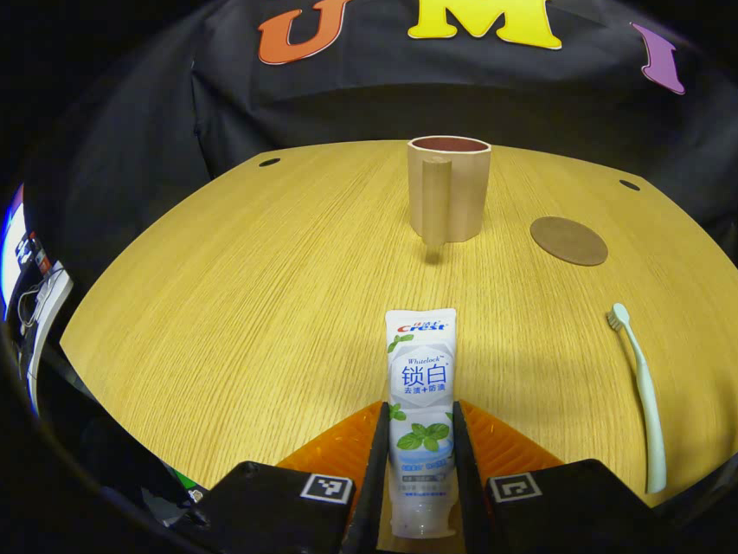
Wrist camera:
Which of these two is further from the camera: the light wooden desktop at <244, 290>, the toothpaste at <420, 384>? The light wooden desktop
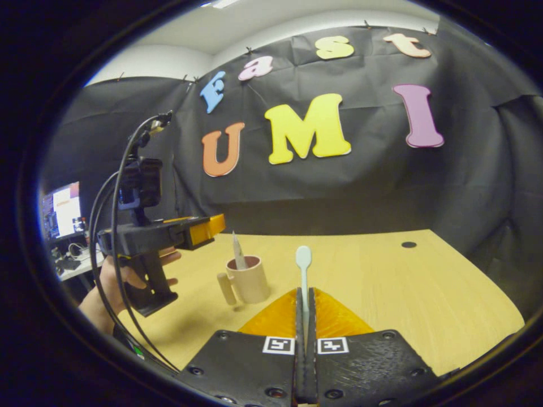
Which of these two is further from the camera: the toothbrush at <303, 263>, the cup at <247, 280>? The cup
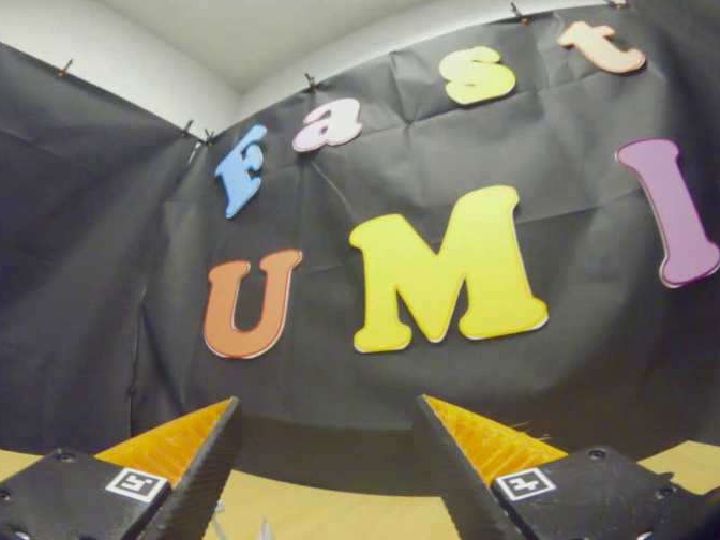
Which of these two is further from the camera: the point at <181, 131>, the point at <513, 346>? The point at <181, 131>
